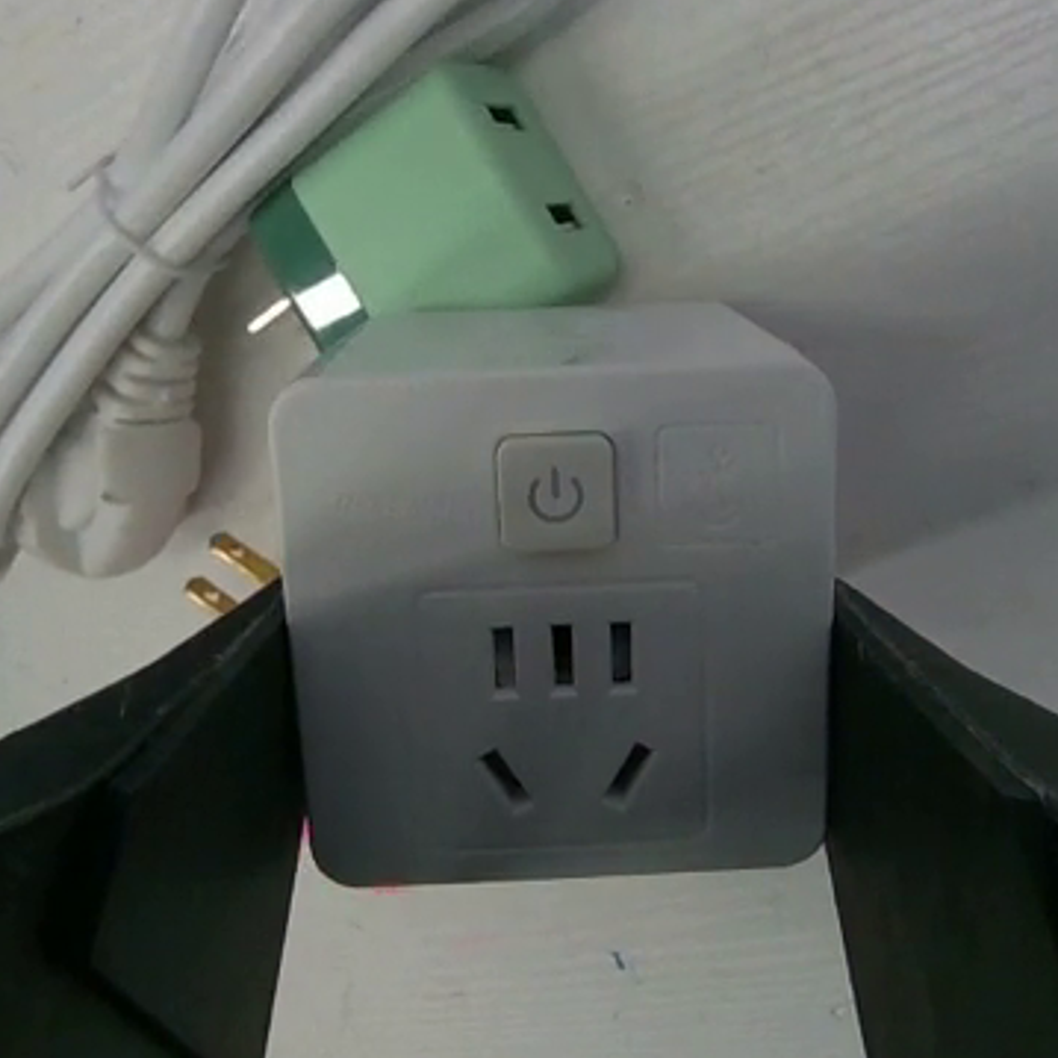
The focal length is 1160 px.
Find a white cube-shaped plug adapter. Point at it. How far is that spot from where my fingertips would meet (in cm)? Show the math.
Where the fingertips would meet: at (563, 606), depth ≈ 14.9 cm
White cube-shaped plug adapter: at (561, 514), depth ≈ 12.0 cm
Forward = object depth − fingertip depth = 12.0 − 14.9 = -2.9 cm
Right of the fingertips ≈ 0.0 cm
Down from the fingertips ≈ -1.3 cm
Distance = √(forward² + right² + down²) = √((-2.9)² + 0.0² + (-1.3)²) = 3.2 cm
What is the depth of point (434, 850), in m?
0.13
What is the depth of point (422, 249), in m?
0.17
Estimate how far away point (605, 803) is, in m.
0.13
